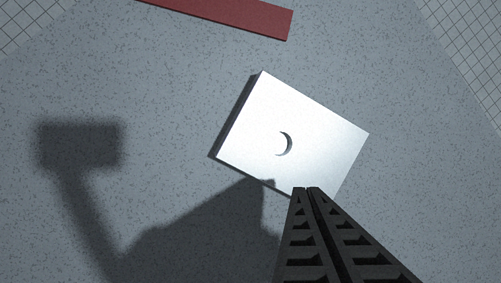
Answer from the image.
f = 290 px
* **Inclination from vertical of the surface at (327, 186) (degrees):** 90
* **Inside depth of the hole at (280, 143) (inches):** 0.3
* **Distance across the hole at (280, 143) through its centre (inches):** 0.7
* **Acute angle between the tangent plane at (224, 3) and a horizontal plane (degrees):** 0
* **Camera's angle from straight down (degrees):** 10
